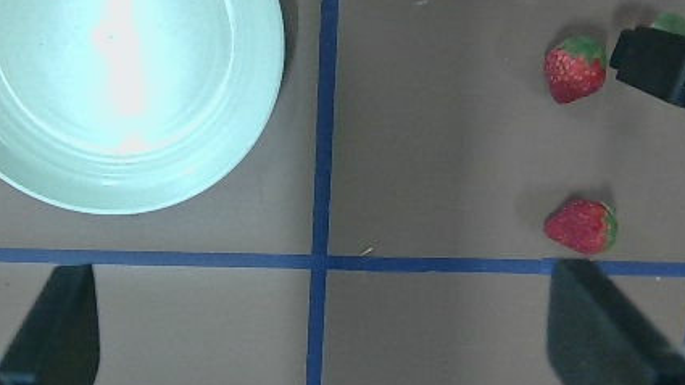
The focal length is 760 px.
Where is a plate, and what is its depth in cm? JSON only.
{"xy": [102, 23], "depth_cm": 42.2}
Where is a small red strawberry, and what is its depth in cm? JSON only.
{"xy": [582, 226], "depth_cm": 43.4}
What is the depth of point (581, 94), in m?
0.411
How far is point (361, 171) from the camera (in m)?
0.451
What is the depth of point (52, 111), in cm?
43.7
